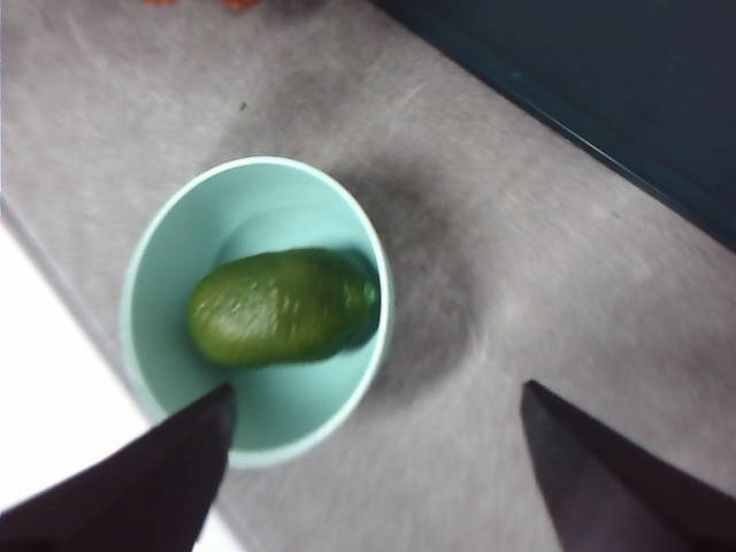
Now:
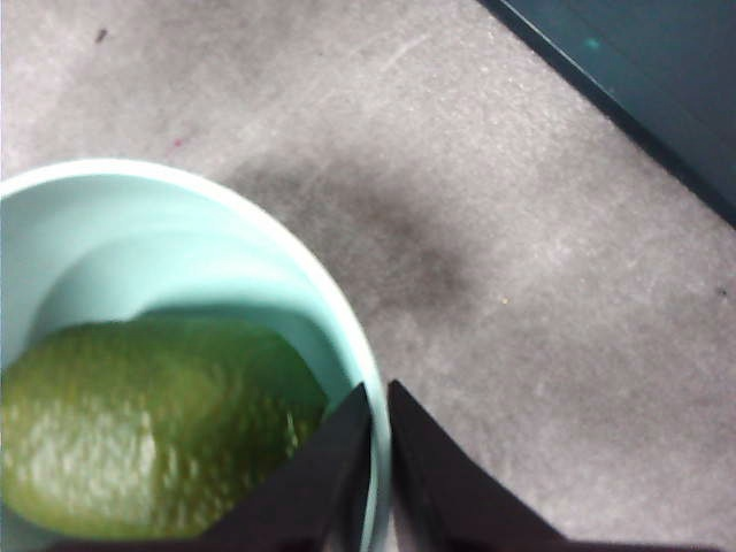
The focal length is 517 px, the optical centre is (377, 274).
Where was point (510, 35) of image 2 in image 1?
[473, 77]
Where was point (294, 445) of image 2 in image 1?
[349, 301]
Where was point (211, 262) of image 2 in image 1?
[303, 219]
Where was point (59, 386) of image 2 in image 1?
[227, 273]
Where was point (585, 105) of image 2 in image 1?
[521, 112]
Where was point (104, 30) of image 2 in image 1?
[244, 103]
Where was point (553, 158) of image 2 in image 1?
[503, 144]
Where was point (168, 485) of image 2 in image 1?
[285, 311]
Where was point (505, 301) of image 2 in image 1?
[478, 233]
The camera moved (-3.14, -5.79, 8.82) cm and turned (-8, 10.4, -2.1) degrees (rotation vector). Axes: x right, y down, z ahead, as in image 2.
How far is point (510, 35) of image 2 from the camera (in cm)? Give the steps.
Same point in image 1: (473, 77)
Lens distortion: small
Without the rotation = (473, 77) rotated by (8, -10.4, 2.1) degrees = (390, -4)
Disparity in x = 390 − 510 = -120 px
Pixels from centre = 390 − 377 = 13 px
Depth = (focal length × move right − pixels from centre × move ahead) ÷ disparity = (517 × (-3.14) − 13 × 8.82) ÷ (-120) = (-1623.38 − 114.66) ÷ (-120) = -1738.04 ÷ (-120) = 14.5 cm
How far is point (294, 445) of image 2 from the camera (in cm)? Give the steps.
Same point in image 1: (349, 301)
Lens distortion: small
Without the rotation = (349, 301) rotated by (8, -10.4, 2.1) degrees = (253, 225)
Disparity in y = 225 − 445 = -220 px
Pixels from centre = 225 − 274 = -49 px
Depth = (focal length × move down − pixels from centre × move ahead) ÷ disparity = (517 × (-5.79) − (-49) × 8.82) ÷ (-220) = (-2993.43 − (-432.18)) ÷ (-220) = -2561.25 ÷ (-220) = 11.6 cm
